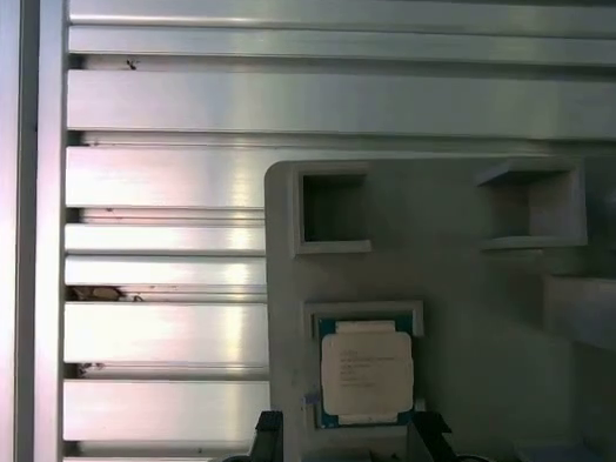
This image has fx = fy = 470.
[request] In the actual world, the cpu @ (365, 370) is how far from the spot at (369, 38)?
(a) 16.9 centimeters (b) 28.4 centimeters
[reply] a
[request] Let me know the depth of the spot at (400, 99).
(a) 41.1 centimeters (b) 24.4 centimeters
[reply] b
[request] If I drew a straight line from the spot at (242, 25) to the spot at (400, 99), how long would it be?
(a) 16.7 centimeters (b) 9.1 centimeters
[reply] b
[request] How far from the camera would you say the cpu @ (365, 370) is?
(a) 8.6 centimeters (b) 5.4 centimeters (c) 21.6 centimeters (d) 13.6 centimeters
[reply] c
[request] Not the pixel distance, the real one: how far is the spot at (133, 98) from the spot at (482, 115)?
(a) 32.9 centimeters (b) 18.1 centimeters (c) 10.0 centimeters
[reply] b
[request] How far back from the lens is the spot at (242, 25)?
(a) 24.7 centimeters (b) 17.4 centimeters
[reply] a
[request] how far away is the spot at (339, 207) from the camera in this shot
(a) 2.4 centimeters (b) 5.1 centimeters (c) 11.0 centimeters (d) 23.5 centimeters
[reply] d
